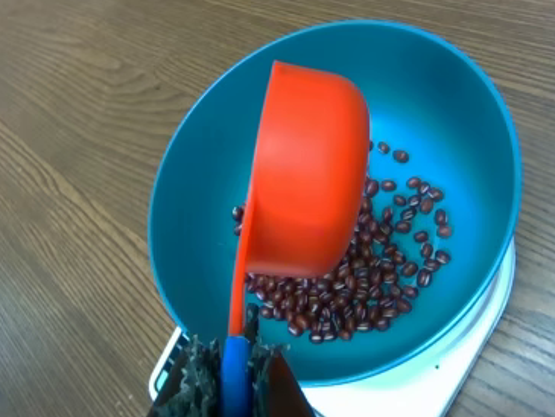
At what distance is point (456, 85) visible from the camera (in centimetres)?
21.6

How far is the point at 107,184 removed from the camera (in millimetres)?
421

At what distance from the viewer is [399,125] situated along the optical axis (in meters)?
0.270

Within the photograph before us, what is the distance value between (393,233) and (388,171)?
1.40 inches

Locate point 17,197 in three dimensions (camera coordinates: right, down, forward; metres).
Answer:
(-0.256, -0.011, 0.469)

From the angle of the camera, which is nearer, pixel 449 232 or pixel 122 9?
pixel 449 232

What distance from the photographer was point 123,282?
37.3 cm

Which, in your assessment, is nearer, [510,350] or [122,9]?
[510,350]

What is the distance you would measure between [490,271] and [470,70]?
3.24 inches

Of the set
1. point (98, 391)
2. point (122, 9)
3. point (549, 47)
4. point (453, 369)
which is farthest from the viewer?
point (122, 9)

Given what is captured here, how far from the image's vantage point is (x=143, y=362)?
0.339 m

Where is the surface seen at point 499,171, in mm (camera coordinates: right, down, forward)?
(89, -15, 203)

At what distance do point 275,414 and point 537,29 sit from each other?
0.324m

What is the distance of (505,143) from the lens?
0.190 meters

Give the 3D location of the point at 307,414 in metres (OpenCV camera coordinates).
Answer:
(0.004, 0.027, 0.067)

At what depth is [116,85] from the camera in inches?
18.45

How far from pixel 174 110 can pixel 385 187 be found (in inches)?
8.89

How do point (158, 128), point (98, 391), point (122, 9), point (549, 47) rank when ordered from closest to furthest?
point (549, 47), point (98, 391), point (158, 128), point (122, 9)

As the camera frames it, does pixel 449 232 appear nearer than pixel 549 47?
Yes

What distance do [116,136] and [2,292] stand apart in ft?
0.568

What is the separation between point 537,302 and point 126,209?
0.295m

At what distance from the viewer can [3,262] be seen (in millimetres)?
442

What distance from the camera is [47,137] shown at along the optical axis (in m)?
0.485
